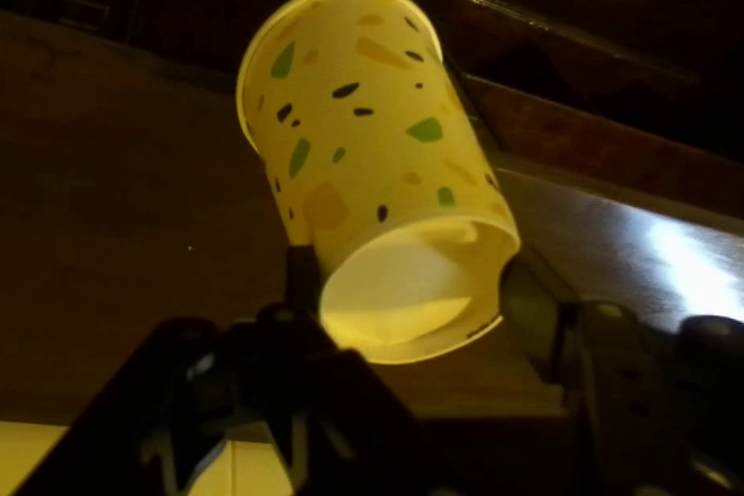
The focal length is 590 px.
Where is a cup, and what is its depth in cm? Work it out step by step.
Location: (350, 109)
Edge pixels: (280, 211), (473, 132)
Span in pixels = √((473 - 280)² + (211 - 132)²) = 209 px
Actual span ≈ 6.1 cm
Distance from the camera = focal length × actual span / span in pixels = 590 × 6.1 / 209 = 17.2 cm
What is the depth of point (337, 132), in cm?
16.8
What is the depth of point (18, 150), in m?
0.25
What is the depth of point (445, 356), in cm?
37.4
